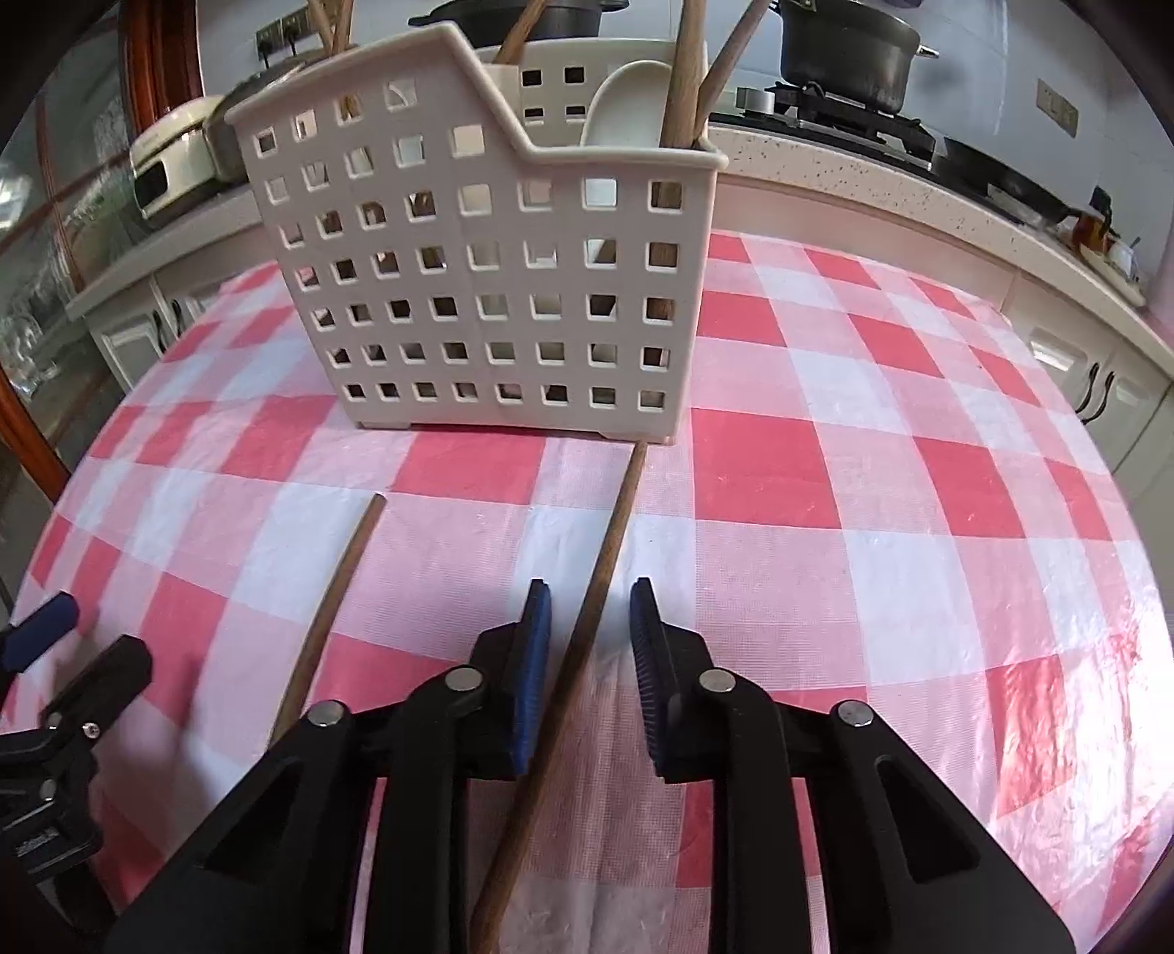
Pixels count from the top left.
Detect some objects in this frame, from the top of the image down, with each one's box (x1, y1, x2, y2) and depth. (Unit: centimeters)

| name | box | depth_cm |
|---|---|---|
| white plastic basket | [228, 23, 726, 442] | 12.0 |
| wooden chopstick | [269, 494, 386, 747] | 10.7 |

